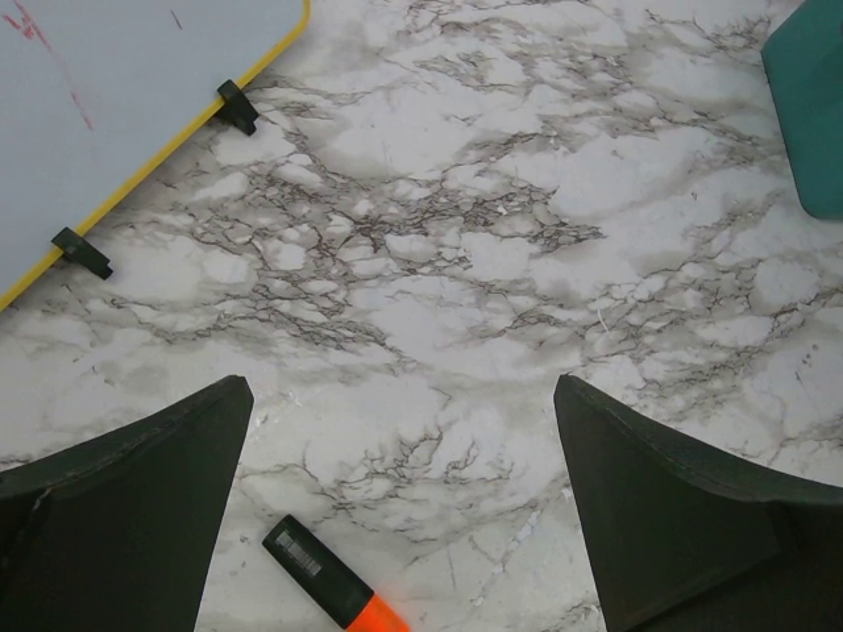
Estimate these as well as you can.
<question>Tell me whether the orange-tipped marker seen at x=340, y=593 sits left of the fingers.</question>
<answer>yes</answer>
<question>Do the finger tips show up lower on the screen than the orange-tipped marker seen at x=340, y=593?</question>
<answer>no</answer>
